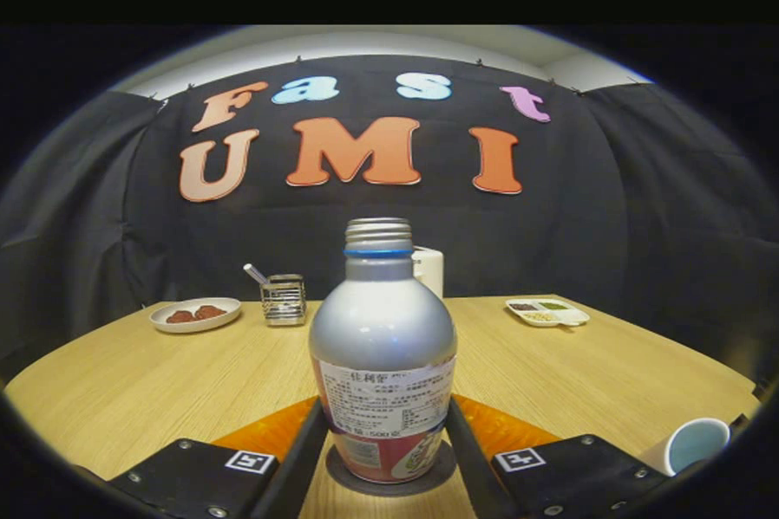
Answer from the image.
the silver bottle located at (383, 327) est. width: 5.7 cm.
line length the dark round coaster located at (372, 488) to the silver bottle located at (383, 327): 12.5 cm.
